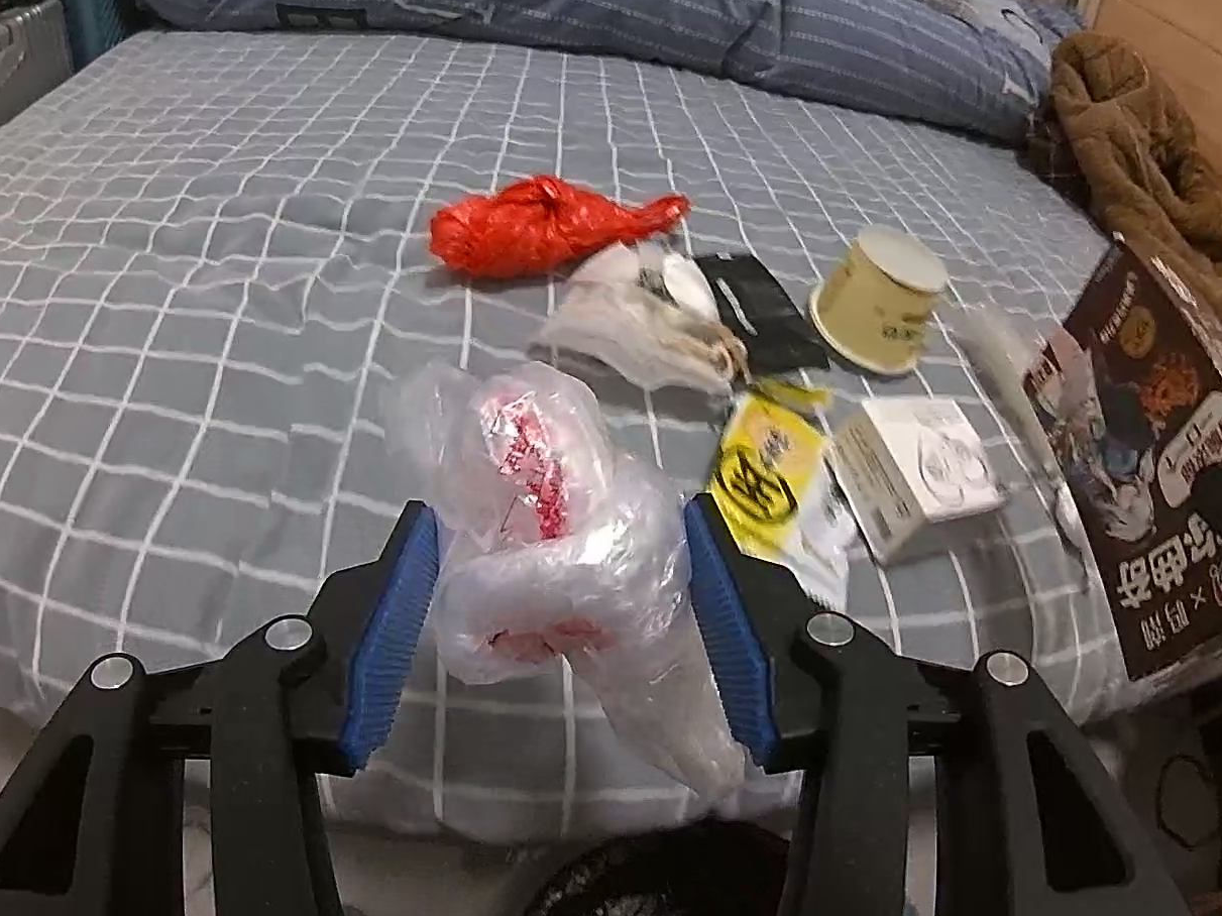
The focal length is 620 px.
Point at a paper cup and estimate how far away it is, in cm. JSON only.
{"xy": [881, 303], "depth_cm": 33.0}
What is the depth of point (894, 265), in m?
0.327
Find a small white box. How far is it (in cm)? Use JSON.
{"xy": [926, 474], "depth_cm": 23.7}
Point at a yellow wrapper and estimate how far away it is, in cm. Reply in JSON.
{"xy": [765, 474], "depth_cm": 26.0}
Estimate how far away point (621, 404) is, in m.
0.317
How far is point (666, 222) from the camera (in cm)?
40.2
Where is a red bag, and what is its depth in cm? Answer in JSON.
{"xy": [543, 227], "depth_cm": 35.4}
